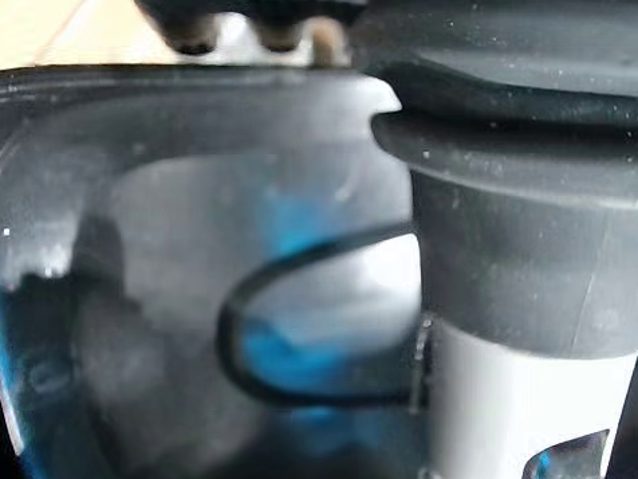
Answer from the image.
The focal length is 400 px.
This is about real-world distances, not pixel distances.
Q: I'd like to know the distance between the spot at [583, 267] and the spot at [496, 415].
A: Around 3.2 cm
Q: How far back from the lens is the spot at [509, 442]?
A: Around 7.6 cm
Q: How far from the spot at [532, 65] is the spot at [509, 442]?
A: Around 6.5 cm
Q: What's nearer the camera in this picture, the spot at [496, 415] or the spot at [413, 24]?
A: The spot at [413, 24]
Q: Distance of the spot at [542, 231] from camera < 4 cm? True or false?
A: False
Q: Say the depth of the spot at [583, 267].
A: Around 6.0 cm
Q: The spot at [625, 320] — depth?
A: Around 6.3 cm
